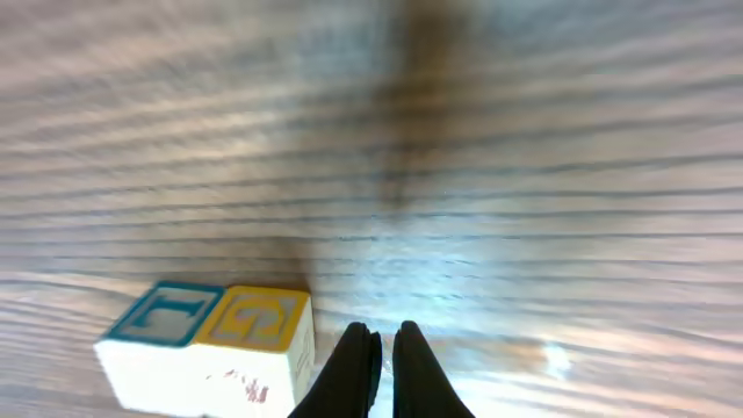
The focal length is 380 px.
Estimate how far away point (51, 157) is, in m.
0.123
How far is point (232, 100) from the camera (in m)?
0.106
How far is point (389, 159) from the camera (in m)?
0.108
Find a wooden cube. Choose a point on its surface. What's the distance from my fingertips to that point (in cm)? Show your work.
Where the fingertips would meet: pixel (368, 343), depth ≈ 9.5 cm
Wooden cube: pixel (204, 352), depth ≈ 11.1 cm
Ahead = object depth - fingertip depth = 11.1 - 9.5 = 1.6 cm
Right of the fingertips ≈ -4.8 cm
Down from the fingertips ≈ 0.8 cm
Distance = √(ahead² + right² + down²) = √(1.6² + (-4.8)² + 0.8²) = 5.1 cm
